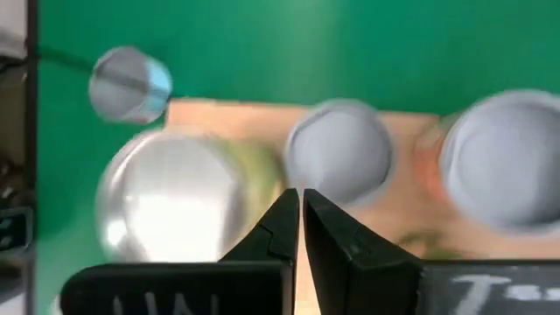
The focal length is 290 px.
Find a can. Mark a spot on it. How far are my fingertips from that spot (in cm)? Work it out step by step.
Where the fingertips would meet: pixel (305, 203), depth: about 10.9 cm
Can: pixel (131, 83), depth: about 25.5 cm
Forward = object depth - fingertip depth = 25.5 - 10.9 = 14.6 cm
Right of the fingertips: about -14.3 cm
Down from the fingertips: about -8.3 cm
Distance = sqrt(forward^2 + right^2 + down^2) = sqrt(14.6^2 + (-14.3)^2 + (-8.3)^2) = 22.1 cm
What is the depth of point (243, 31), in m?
0.260
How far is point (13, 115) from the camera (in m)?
0.316
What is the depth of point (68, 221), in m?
0.303
